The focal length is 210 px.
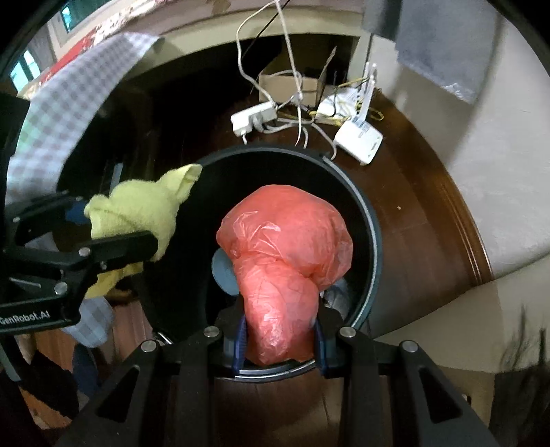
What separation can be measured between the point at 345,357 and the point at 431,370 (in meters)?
0.034

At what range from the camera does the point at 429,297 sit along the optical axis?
0.373 meters

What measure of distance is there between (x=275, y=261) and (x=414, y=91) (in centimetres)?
65.2

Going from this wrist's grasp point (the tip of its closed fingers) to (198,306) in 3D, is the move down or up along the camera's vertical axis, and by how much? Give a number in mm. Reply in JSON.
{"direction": "down", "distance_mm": 58}

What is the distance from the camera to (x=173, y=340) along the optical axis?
151mm

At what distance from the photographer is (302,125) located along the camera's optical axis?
22.43 inches

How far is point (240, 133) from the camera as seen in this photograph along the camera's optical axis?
0.542 meters

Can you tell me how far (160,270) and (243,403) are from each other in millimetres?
325

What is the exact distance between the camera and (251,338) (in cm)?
8.5

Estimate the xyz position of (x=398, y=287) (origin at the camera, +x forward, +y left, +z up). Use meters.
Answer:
(0.390, -0.260, -0.109)

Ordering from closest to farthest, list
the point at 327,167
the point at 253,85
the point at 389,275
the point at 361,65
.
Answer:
the point at 327,167
the point at 389,275
the point at 361,65
the point at 253,85

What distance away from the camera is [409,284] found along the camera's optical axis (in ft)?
1.278

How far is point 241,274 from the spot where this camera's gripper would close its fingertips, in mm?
39

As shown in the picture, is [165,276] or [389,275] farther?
[389,275]

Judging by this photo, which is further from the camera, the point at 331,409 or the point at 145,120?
the point at 145,120

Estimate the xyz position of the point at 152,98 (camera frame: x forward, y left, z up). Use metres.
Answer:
(0.490, 0.408, 0.452)

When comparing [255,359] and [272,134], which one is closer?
[255,359]

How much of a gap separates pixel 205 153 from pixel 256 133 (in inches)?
6.43

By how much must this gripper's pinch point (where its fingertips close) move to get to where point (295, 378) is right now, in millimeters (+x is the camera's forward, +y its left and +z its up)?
(211, -34, -237)

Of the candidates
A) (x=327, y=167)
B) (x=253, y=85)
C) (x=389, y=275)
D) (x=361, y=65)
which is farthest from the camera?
(x=253, y=85)

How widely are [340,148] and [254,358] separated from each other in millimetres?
569

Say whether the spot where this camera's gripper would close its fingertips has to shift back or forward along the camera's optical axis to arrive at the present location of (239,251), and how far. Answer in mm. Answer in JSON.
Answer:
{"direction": "back", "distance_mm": 21}

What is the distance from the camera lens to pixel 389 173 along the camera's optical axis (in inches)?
19.51

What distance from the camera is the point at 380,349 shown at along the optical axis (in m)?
0.067

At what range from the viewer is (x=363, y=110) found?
500mm

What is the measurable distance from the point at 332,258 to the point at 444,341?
0.223 metres

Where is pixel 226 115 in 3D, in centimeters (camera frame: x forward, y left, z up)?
(62.4, 17.4, 41.9)
